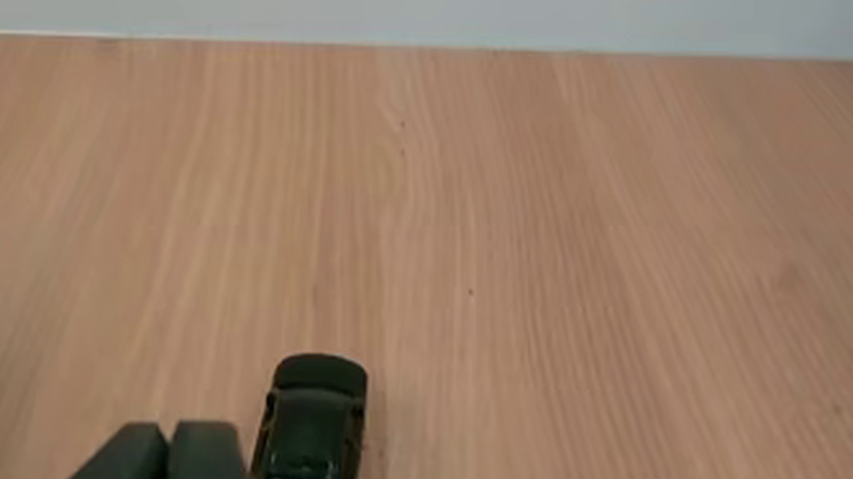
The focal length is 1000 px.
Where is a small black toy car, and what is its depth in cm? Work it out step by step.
Location: (308, 454)
Edge pixels: (256, 447), (360, 459)
Apparent size = √((360 - 256)² + (459 - 447)²) = 105 px
Physical size ≈ 2.7 cm
Distance from the camera = focal length · physical size / apparent size = 1000 · 2.7 / 105 = 25.7 cm
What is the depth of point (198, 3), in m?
0.481
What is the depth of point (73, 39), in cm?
49.3
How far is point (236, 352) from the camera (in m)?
0.314
